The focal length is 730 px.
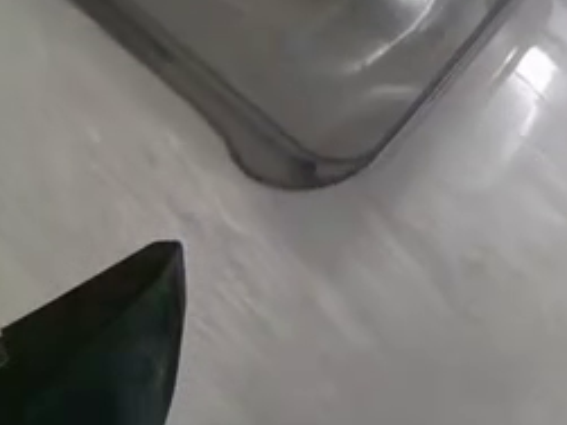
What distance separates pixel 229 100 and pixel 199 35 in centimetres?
2.7

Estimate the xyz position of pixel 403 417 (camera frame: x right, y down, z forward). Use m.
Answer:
(0.040, 0.067, 0.244)

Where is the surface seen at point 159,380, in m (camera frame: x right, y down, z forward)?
(-0.016, 0.022, 0.097)

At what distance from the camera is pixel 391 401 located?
0.804 ft

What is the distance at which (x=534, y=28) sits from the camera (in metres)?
0.238

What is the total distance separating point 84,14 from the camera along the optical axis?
0.276m

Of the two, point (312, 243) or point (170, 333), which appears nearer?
point (170, 333)

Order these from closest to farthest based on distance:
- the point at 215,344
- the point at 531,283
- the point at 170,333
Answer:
the point at 170,333 → the point at 531,283 → the point at 215,344

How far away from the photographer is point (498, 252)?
238 mm

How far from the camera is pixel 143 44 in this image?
0.886 ft

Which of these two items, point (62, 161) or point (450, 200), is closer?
point (450, 200)

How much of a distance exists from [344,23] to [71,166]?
0.375 feet

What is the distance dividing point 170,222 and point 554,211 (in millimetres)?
133

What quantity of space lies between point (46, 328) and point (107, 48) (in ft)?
0.697

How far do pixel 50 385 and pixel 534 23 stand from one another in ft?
0.704

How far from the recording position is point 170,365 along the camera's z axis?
0.102 m

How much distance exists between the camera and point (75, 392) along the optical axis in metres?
0.073

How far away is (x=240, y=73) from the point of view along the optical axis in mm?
260

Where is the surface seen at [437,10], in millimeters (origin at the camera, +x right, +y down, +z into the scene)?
(53, -69, 243)

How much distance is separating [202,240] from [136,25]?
84 mm

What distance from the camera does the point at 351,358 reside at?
24.9cm

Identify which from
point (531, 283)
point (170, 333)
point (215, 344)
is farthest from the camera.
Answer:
point (215, 344)
